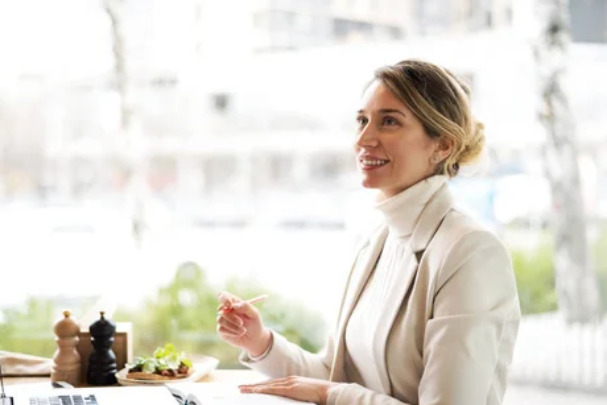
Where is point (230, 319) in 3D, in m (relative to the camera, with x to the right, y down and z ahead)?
(-0.19, 0.30, 2.46)

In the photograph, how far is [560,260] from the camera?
4.98m

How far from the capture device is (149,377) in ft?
8.06

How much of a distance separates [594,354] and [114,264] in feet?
7.93

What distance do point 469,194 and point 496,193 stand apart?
16cm

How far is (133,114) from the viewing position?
500cm

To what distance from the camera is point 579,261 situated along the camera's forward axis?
494cm

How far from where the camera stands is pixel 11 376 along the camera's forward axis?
2583mm

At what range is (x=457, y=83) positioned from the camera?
7.61ft

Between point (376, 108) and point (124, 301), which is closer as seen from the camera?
point (376, 108)

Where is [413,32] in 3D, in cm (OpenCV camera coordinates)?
(57, -88, 504)

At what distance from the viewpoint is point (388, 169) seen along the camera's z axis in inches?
90.7

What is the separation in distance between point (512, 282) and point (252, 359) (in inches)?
28.9

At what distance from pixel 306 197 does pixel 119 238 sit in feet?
3.17

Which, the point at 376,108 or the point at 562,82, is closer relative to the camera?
the point at 376,108

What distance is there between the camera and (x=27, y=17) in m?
4.95

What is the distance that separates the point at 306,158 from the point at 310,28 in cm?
70

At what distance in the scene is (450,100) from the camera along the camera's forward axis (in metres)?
2.30

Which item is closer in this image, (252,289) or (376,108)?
(376,108)

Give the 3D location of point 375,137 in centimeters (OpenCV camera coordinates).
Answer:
(17, -15, 230)

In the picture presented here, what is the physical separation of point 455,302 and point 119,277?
3002 millimetres
